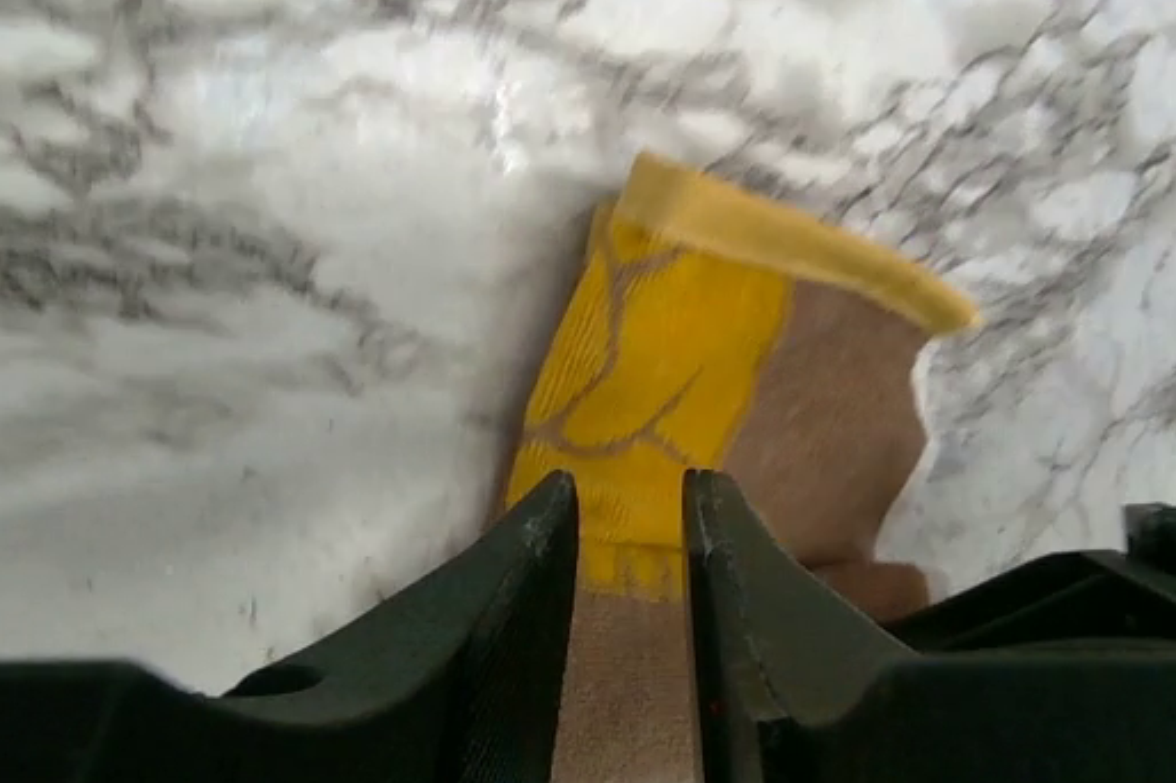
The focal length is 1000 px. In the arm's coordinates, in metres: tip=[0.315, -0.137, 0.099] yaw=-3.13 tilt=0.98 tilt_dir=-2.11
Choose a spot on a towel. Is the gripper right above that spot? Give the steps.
Towel: pixel (751, 321)
Going straight down, the gripper lands at: (396, 424)
Gap right in the picture ~ 0.086 m
Gap up in the picture ~ 0.021 m
Picture right, in the arm's axes = (cos(yaw), sin(yaw)) = (cos(-3.13), sin(-3.13)) = (-1.000, -0.012)
Picture up, in the arm's axes = (-sin(yaw), cos(yaw)) = (0.012, -1.000)
Move = gap right * picture right + gap up * picture up = 0.086 * (-1.000, -0.012) + 0.021 * (0.012, -1.000) = (-0.086, -0.022) m
Target = tip + move = (0.315, -0.137) + (-0.086, -0.022) = (0.229, -0.159) m
Distance to move = sqrt((-0.086)**2 + (-0.022)**2) = 0.089 m
Lined up (within 0.02 m)? 0.089 >= 0.02, so no
